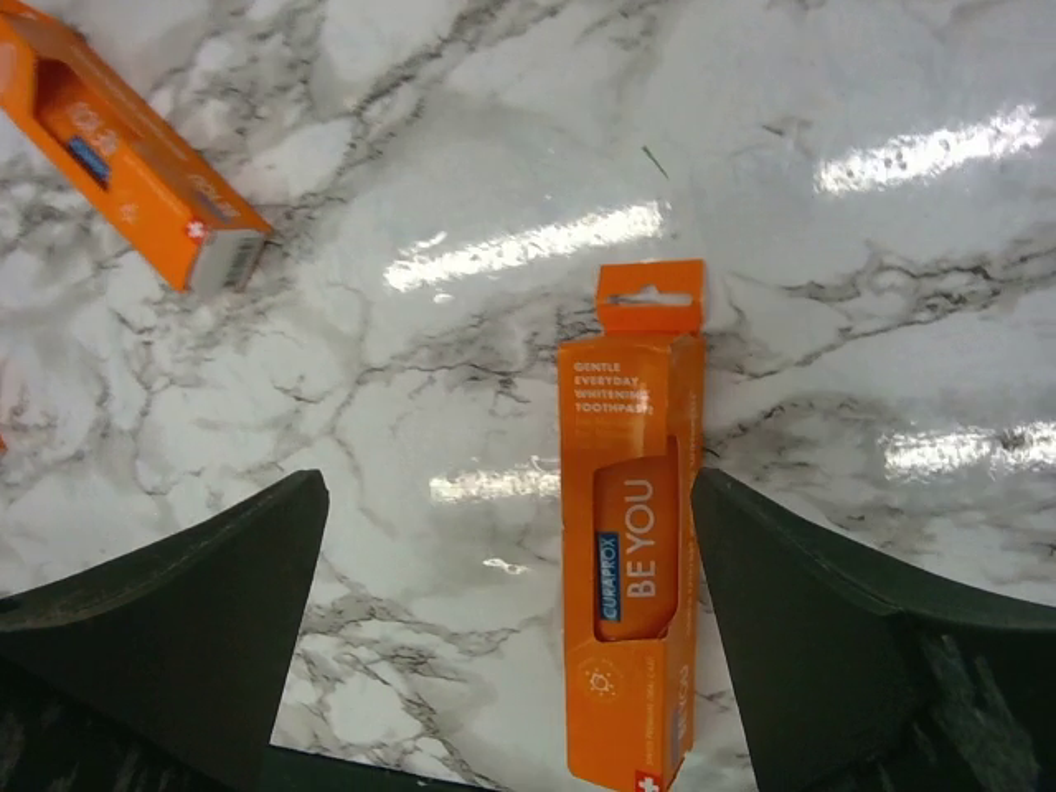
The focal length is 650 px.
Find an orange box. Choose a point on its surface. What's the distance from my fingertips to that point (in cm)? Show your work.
Where the fingertips would meet: pixel (506, 485), depth ≈ 14.9 cm
Orange box: pixel (152, 185), depth ≈ 26.2 cm
Ahead = object depth - fingertip depth = 26.2 - 14.9 = 11.3 cm
Right of the fingertips ≈ -14.9 cm
Down from the fingertips ≈ -10.7 cm
Straight-line distance = sqrt(ahead^2 + right^2 + down^2) = sqrt(11.3^2 + (-14.9)^2 + (-10.7)^2) = 21.5 cm
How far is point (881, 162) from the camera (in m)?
0.188
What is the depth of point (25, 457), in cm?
40.0
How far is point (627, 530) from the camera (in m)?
0.216
